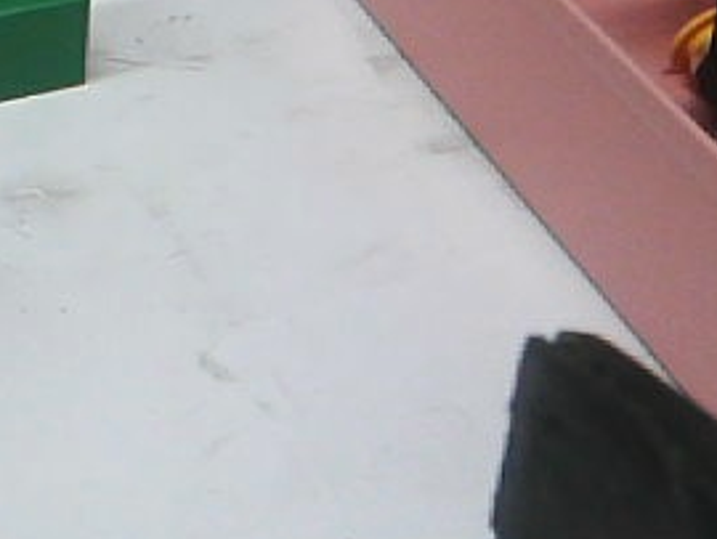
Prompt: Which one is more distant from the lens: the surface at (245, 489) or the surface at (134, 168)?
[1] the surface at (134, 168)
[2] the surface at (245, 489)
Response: [1]

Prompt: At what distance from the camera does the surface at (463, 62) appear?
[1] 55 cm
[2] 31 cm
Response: [1]

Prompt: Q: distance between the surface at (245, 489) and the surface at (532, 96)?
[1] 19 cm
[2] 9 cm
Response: [1]

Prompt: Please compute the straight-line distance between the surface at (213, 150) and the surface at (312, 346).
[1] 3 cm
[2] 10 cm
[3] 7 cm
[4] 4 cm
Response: [2]

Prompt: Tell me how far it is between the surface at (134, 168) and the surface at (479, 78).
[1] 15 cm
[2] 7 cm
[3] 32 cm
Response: [1]

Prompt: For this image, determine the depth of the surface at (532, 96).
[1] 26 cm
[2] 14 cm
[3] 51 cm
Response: [3]

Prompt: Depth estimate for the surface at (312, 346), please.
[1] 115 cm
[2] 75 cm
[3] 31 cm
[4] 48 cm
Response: [4]

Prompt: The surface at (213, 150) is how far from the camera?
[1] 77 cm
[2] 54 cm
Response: [2]

